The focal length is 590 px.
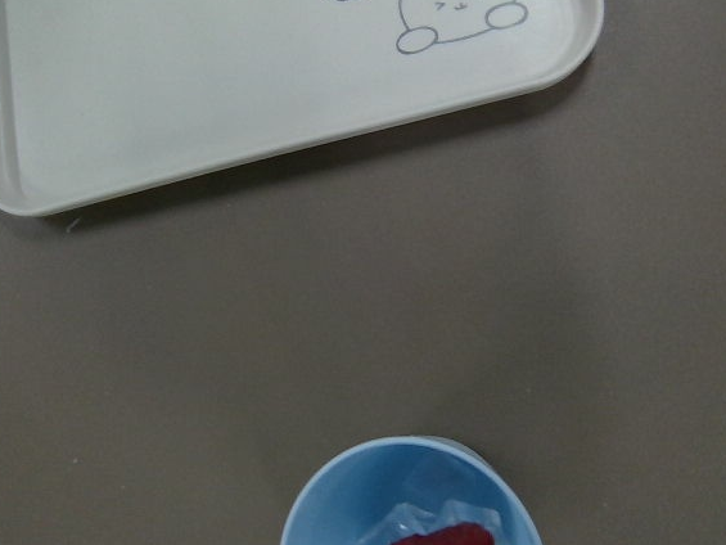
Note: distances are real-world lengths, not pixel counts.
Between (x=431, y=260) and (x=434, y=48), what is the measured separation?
0.10m

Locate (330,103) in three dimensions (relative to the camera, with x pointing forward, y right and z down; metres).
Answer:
(0.278, -0.015, -0.079)

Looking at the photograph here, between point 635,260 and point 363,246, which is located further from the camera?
point 363,246

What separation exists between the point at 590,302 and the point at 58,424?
25.1 centimetres

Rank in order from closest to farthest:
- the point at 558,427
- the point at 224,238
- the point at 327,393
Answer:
the point at 558,427 < the point at 327,393 < the point at 224,238

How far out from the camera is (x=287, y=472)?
0.26 meters

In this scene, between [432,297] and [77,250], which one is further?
[77,250]

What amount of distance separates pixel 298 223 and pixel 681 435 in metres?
0.18

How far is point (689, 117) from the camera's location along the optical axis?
0.25 m

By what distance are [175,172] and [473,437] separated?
181 mm

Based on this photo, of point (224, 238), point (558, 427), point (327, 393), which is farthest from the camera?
point (224, 238)

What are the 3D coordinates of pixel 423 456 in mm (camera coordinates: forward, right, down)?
(226, 23, 70)

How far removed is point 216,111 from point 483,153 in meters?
0.13

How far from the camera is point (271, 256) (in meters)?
0.28

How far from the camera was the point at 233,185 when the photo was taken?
0.935ft

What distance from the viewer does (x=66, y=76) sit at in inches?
12.27

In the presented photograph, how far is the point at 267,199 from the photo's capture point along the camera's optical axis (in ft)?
0.92

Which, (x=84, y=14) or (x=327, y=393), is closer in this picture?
(x=327, y=393)

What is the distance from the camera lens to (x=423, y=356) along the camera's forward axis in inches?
10.05

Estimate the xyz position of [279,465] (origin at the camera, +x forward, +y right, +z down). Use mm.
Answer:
(262, -37, 85)

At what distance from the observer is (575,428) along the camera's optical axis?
0.24m

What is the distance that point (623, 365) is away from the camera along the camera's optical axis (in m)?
0.24

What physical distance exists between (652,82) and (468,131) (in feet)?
0.26
